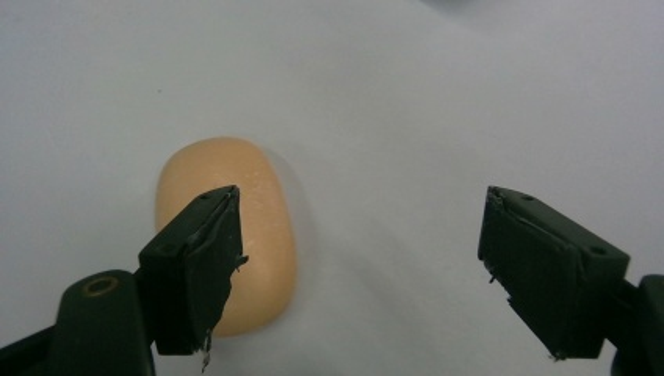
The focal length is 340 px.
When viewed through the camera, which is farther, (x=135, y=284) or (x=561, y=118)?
(x=561, y=118)

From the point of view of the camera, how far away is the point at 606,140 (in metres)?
0.20

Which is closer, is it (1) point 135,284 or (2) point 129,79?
(1) point 135,284

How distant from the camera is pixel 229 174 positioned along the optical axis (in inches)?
6.11

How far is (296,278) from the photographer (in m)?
0.16

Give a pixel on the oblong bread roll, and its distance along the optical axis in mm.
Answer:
(265, 243), 146 mm

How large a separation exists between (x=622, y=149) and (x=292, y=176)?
19.4 cm

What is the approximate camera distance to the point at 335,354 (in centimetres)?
15.2

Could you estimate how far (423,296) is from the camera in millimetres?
163

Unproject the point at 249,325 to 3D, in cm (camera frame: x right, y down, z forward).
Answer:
(-3.4, 5.7, 14.0)

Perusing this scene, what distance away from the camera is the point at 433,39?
221mm

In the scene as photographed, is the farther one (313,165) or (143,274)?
(313,165)

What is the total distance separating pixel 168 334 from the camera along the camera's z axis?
0.07 metres

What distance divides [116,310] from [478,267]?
0.16 meters

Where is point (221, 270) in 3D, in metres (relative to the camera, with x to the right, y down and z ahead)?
(-0.026, 0.020, 0.080)

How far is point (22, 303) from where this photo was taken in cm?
15.3

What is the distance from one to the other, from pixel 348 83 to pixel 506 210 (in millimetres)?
144

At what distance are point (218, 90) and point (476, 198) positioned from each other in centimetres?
15.9
